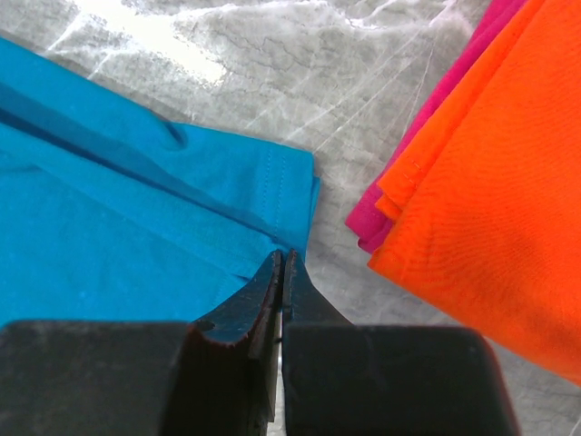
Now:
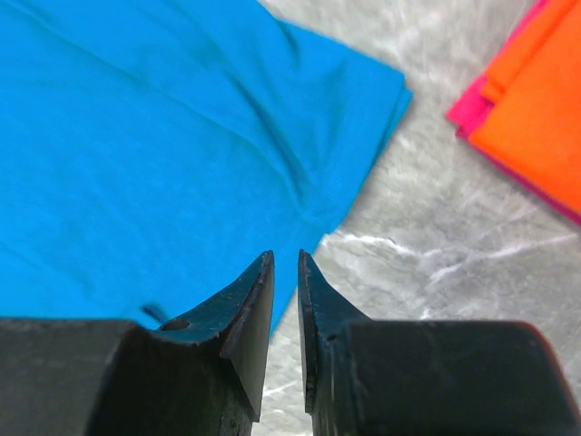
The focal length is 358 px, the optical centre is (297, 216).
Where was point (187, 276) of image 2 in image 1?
hidden
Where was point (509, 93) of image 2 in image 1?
[406, 213]
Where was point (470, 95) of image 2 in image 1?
[367, 204]
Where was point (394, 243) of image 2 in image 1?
hidden
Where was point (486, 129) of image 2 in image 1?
[384, 255]
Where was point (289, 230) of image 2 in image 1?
hidden
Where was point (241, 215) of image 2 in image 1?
hidden
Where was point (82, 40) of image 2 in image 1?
out of view
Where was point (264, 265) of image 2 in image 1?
on the gripper
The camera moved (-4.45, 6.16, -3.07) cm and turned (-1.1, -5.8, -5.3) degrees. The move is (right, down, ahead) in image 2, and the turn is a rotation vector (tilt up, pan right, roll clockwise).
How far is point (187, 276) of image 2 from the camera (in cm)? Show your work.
In image 1: hidden, so can't triangulate
Depth ≈ 25.0 cm
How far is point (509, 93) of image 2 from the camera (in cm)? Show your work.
In image 1: (406, 213)
Lens distortion: small
Without the rotation = (406, 213) rotated by (1.1, 5.8, 5.3) degrees = (447, 218)
Parallax in y = 218 - 93 = 125 px
Pixels from centre = 218 - 216 = 2 px
Depth = (focal length × move down - pixels from centre × move ahead) / parallax = (358 × 6.16 - 2 × (-3.07)) / 125 = (2205.28 - (-6.14)) / 125 = 2211.42 / 125 = 17.7 cm
